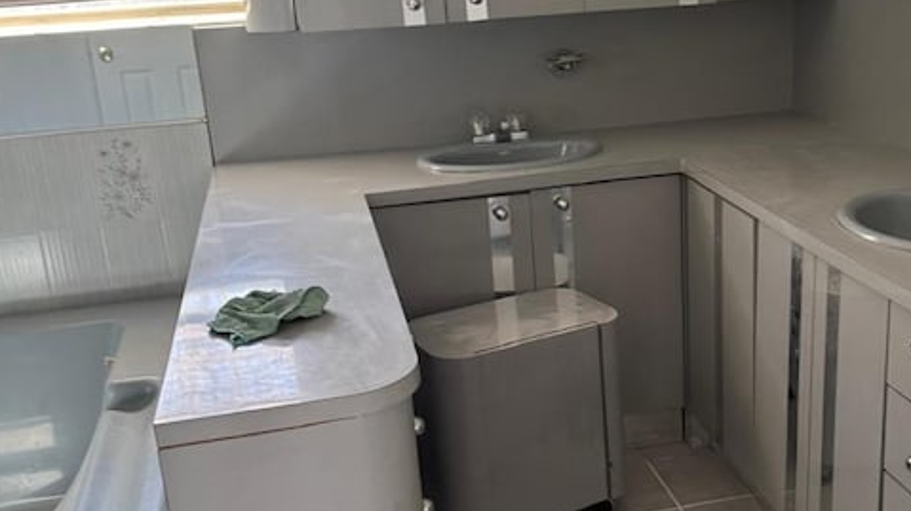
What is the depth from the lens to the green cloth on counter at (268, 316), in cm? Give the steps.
Edge pixels: (209, 333), (326, 291)
Physical size across the view ~ 20.4 cm
Size in the image = sqrt((326 - 209)**2 + (333 - 291)**2) = 124 px
Focal length ~ 1120 px
Distance from the camera = focal length * physical size / size in the image = 1120 * 20.4 / 124 = 184.3 cm
